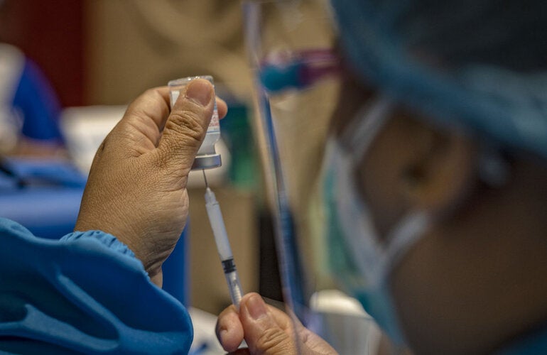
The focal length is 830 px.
Query: Tell me the distance between the camera and the face mask at (359, 227).
Options: 0.16m | 0.42m | 0.26m
Result: 0.42m
Query: How far is the syringe at (222, 245) from where the picture was taken?
Options: 0.53m | 1.12m
Result: 0.53m
Query: Of the two, the spot at (497, 26) and the syringe barrel at (217, 226), which one is farther back?
Options: the spot at (497, 26) | the syringe barrel at (217, 226)
Result: the syringe barrel at (217, 226)
Query: Is the spot at (387, 99) further away from the camera than the spot at (55, 250)?
Options: No | Yes
Result: No
